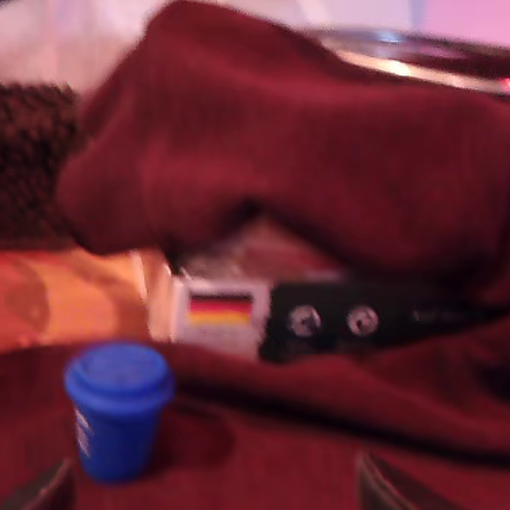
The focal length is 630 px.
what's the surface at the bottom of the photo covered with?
it's covered with a rumpled dark red cloth.
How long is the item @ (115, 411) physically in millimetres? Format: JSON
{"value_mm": 46}
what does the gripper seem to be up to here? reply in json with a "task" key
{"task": "probably approaching a small blue cup-shaped object to pick it up"}
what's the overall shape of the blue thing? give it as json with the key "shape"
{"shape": "tapered cylinder, wider at the top"}
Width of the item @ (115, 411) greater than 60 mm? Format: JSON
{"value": false}
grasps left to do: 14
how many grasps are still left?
there are 14 grasps left to do.
